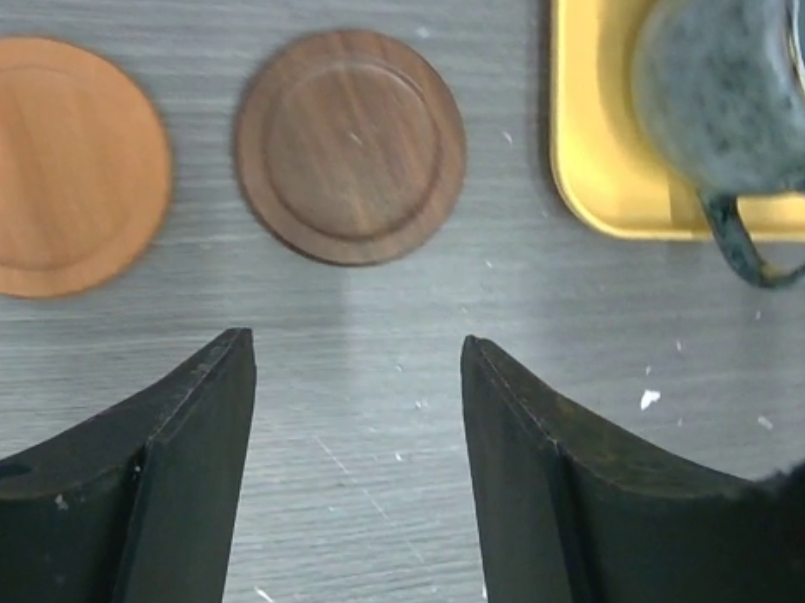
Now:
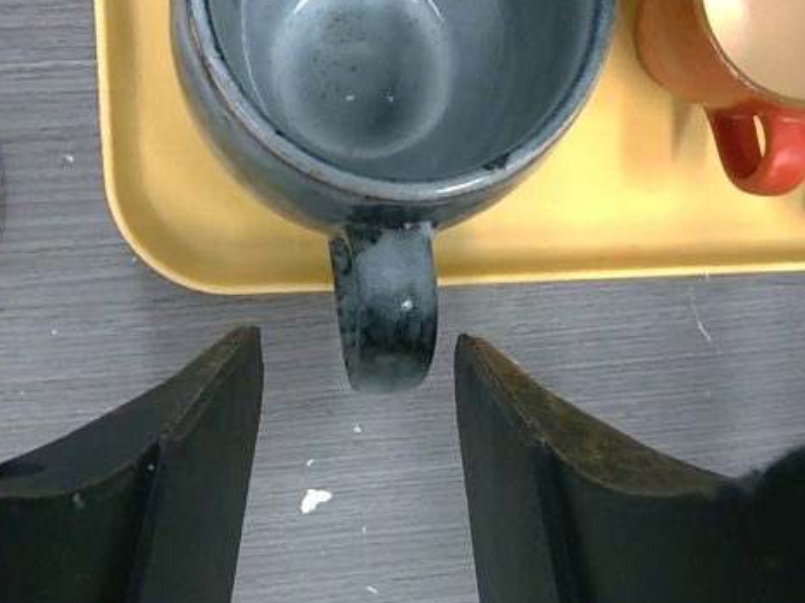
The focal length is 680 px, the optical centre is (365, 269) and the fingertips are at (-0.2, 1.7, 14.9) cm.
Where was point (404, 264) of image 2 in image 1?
out of view
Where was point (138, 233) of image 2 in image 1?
[572, 184]
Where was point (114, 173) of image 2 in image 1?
[566, 135]
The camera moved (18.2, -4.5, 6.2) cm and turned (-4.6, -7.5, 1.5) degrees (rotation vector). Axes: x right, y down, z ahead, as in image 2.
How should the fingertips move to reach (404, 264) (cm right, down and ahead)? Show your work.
Same point in image 1: out of view, so can't triangulate
Estimated depth: about 13.6 cm
Right of the camera = (x - centre x) * depth / focal length = (404 - 365) * 13.6 / 680 = 0.8 cm
Down from the camera = (y - centre y) * depth / focal length = (264 - 269) * 13.6 / 680 = -0.1 cm
From the fingertips = (right, down, depth) - fingertips = (0.8, -0.1, 13.6) - (-0.2, 1.7, 14.9) = (1.0, -1.8, -1.3) cm
Is that point where the fingertips would close? no
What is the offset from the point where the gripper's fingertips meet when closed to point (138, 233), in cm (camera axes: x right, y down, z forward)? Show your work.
Same point in image 1: (572, 184)
Lens distortion: small
Corrected for the turn = (572, 184) rotated by (4.6, 7.5, -1.5) degrees = (674, 115)
Shift in x = 674 - 138 = 536 px
Pixels from centre = 674 - 365 = 309 px
Depth = (focal length * move right - pixels from centre * move ahead) / shift = (680 * 18.2 - 309 * 6.2) / 536 = (12376 - 1915.8) / 536 = 10460.2 / 536 = 19.5 cm
Right of the camera = (x - centre x) * depth / focal length = (138 - 365) * 19.5 / 680 = -6.5 cm
Down from the camera = (y - centre y) * depth / focal length = (233 - 269) * 19.5 / 680 = -1.0 cm
From the fingertips = (right, down, depth) - fingertips = (-6.5, -1.0, 19.5) - (-0.2, 1.7, 14.9) = (-6.3, -2.7, 4.6) cm
Is that point where the fingertips would close? no
